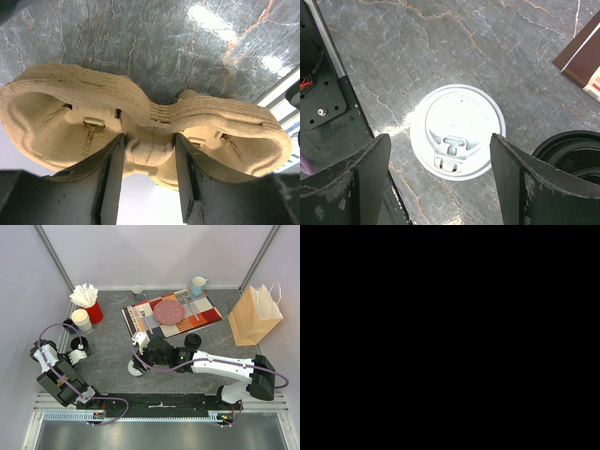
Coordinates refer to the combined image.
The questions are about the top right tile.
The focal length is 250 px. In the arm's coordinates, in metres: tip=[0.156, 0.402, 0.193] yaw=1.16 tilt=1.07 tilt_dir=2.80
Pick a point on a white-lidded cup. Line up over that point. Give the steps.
White-lidded cup: pixel (457, 124)
Where the gripper would land: (452, 144)
Error right in the image ~ 0.005 m
Error up in the image ~ 0.019 m
Image right, in the arm's axes = (cos(yaw), sin(yaw)) = (cos(1.16), sin(1.16)) = (0.399, 0.917)
Image up, in the arm's axes = (-sin(yaw), cos(yaw)) = (-0.917, 0.399)
Move = error right * image right + error up * image up = 0.005 * (0.399, 0.917) + 0.019 * (-0.917, 0.399) = (-0.015, 0.012) m
Target = tip + move = (0.156, 0.402) + (-0.015, 0.012) = (0.141, 0.414) m
Distance to move = sqrt((-0.015)**2 + 0.012**2) = 0.019 m
Lined up before moving (within 0.02 m)? 0.019 < 0.02, so yes
